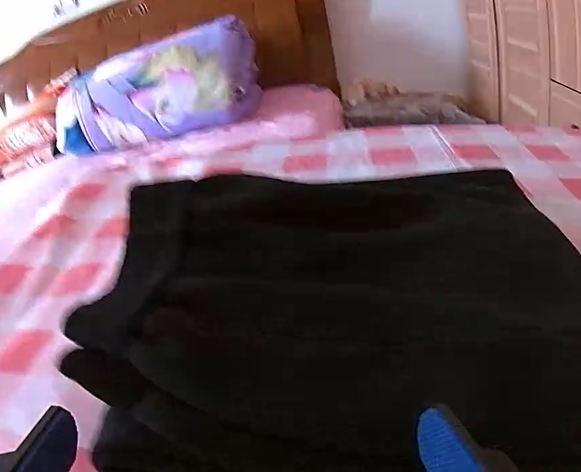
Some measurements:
How far does the camera sit from point (5,222) in millimetres?
Depth: 860 millimetres.
Work out how far point (421,154) is from the camera's viewpoint. Report lengths in millimetres.
Its depth is about 497 millimetres.
What's the depth of point (102,103) in this frame in millimetres?
It's 1184 millimetres away.
What's the depth to point (296,388) in millimetres?
Approximately 154 millimetres.
How far is point (455,82) from where the picture was taken in millimetres?
Depth: 1709 millimetres.
How far is point (368,27) from me, looking through this camera in millimetres?
Its depth is about 1644 millimetres.
What distance separates point (558,97) from the camera in millimetres?
About 927 millimetres from the camera.
